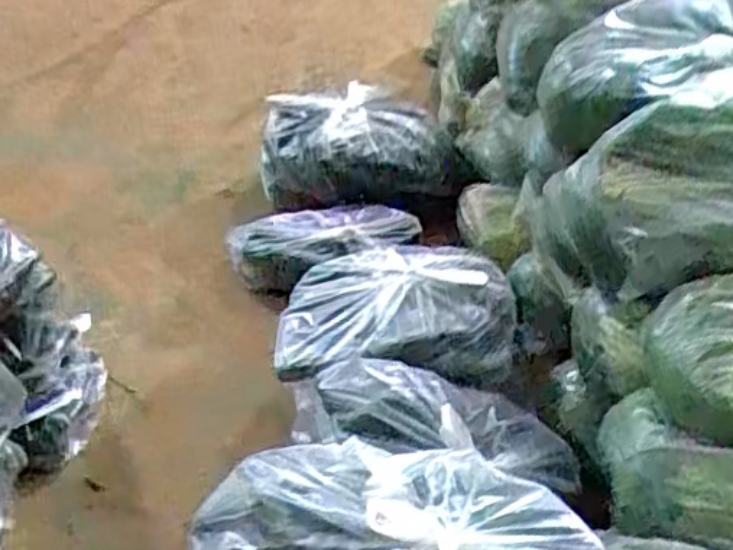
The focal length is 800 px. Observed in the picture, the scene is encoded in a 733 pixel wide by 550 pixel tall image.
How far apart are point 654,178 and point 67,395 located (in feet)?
2.47

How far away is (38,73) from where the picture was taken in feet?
6.62

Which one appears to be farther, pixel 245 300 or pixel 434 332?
pixel 245 300

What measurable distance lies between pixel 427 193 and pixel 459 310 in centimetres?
65.8

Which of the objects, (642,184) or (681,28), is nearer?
(642,184)

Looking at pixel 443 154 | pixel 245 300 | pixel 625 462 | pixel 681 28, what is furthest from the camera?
pixel 443 154

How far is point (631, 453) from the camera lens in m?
0.87

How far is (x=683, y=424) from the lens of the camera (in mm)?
828

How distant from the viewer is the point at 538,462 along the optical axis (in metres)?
0.91

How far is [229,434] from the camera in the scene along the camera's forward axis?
112.6cm

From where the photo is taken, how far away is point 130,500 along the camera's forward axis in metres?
1.05

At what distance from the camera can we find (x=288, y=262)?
4.385 ft

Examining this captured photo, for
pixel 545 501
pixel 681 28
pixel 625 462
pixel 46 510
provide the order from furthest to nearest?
1. pixel 681 28
2. pixel 46 510
3. pixel 625 462
4. pixel 545 501

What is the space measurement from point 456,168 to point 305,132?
32.1 cm

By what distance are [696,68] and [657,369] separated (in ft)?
1.40

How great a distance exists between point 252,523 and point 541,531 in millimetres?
232

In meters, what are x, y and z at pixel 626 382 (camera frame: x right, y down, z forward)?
(0.299, 0.124, 0.924)

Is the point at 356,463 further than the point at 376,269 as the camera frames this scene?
No

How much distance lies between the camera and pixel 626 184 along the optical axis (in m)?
0.88

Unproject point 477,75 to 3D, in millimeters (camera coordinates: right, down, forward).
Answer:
(252, -450, 1820)

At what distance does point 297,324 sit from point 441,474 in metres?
0.46

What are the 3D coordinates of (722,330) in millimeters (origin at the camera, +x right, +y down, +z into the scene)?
(364, 57, 823)

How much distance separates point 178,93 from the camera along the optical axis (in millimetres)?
2089
